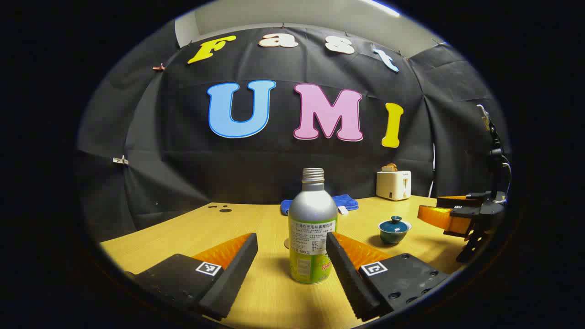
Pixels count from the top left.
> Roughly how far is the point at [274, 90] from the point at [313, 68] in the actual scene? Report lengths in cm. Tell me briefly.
Just about 22.6 cm.
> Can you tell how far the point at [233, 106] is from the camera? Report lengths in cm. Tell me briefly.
Looks like 51.7 cm.
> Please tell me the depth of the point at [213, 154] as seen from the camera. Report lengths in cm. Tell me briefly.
Roughly 54.4 cm.
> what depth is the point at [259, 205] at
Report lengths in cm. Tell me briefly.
Depth: 59.8 cm.
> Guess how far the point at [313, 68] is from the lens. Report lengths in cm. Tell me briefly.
Approximately 52.6 cm.
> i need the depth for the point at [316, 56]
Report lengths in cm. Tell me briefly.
51.6 cm.
